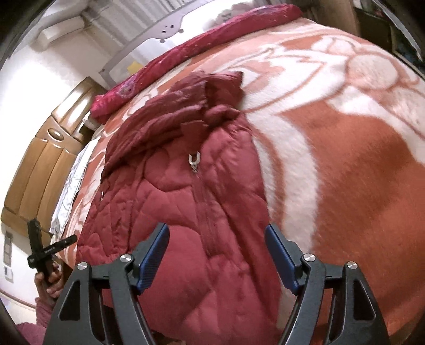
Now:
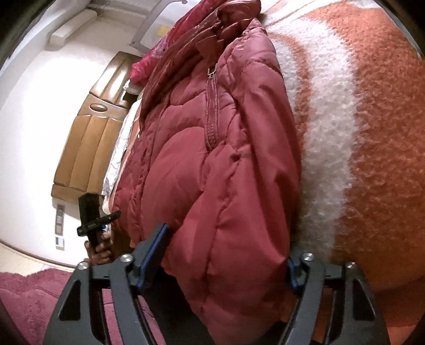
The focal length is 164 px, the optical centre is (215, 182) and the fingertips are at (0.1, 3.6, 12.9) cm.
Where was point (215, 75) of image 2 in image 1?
[199, 170]
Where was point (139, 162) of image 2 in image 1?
[110, 228]
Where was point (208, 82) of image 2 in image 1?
[192, 177]
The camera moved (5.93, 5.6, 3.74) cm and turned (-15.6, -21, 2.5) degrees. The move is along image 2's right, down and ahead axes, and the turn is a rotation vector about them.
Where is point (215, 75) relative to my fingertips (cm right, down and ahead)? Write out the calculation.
Match in image 1: (199, 170)
Lens distortion: too large to triangulate
Depth ≈ 17.2 cm
Right of the camera ≈ 0.0 cm
Down from the camera ≈ -13.3 cm
Offset = (right, down, depth) - fingertips = (0.0, -13.3, 17.2) - (0.1, 3.6, 12.9) = (-0.1, -16.9, 4.3) cm
If I closed now, would that point be between the fingertips? no
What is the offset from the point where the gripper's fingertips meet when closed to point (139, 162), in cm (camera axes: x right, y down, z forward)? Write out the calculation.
Match in image 1: (110, 228)
Lens distortion: too large to triangulate
Depth ≈ 30.8 cm
Right of the camera ≈ -15.4 cm
Down from the camera ≈ -4.1 cm
Offset = (right, down, depth) - fingertips = (-15.4, -4.1, 30.8) - (0.1, 3.6, 12.9) = (-15.5, -7.7, 17.9) cm
If I closed now, would that point be between the fingertips? no
